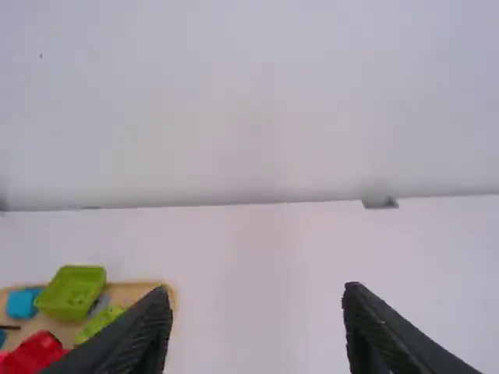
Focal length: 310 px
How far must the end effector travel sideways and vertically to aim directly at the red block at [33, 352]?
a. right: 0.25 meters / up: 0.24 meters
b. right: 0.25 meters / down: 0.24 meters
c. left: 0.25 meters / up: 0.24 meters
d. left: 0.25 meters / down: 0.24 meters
d

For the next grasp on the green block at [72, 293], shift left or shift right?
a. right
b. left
b

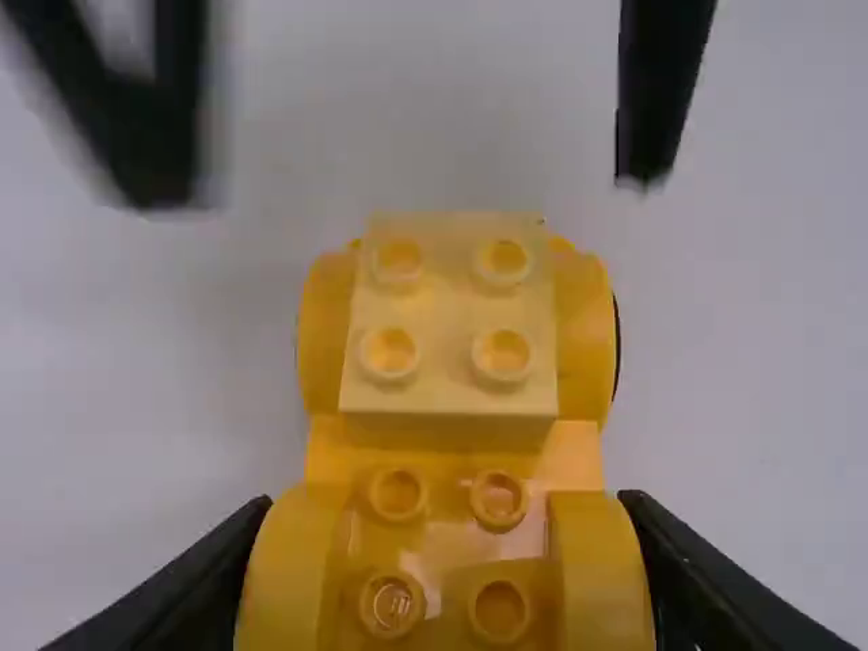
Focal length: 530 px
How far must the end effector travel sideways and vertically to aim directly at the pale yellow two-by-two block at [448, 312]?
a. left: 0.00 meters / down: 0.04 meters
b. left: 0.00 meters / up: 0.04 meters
b

